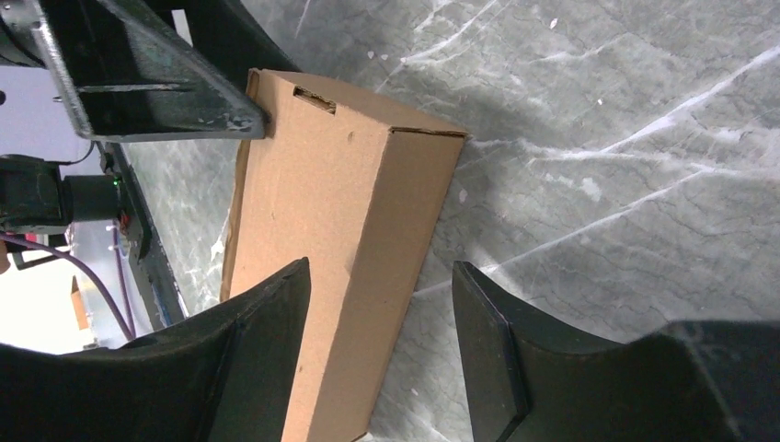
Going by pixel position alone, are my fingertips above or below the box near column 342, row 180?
Below.

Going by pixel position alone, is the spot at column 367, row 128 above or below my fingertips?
Above.

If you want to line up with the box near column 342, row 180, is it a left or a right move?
Left.

